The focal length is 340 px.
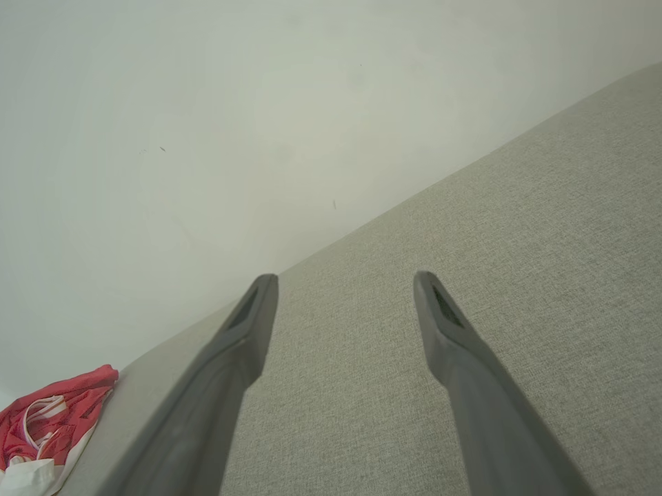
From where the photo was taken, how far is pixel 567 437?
139mm

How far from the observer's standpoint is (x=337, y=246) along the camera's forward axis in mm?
452

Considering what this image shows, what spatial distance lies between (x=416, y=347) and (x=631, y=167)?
0.212 meters

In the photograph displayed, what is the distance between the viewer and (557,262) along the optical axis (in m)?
0.209

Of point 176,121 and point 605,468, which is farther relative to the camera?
point 176,121

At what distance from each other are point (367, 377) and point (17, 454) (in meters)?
0.512

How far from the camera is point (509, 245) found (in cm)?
24.7

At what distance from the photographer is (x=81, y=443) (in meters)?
0.445

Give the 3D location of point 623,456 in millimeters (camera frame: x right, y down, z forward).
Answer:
(124, 88, 123)

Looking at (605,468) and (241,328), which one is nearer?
(241,328)

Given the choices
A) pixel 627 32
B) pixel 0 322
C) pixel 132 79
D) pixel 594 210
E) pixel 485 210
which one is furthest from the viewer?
pixel 0 322

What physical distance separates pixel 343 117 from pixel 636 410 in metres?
0.517

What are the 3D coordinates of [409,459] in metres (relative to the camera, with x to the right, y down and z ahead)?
(0.044, 0.118, 0.175)

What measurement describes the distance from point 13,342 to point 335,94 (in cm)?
100.2

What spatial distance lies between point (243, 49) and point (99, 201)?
39.1 centimetres

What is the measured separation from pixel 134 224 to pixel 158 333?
27.7 centimetres

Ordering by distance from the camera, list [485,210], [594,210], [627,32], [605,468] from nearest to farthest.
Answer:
1. [605,468]
2. [594,210]
3. [485,210]
4. [627,32]

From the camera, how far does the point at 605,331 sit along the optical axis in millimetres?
161

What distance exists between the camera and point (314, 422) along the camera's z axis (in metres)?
0.234

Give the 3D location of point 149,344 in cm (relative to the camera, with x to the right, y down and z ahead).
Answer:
(-43.1, 23.2, 82.3)

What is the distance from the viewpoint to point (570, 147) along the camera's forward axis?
0.306m

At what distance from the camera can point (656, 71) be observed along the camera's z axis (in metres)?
0.339

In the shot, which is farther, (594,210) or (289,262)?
(289,262)
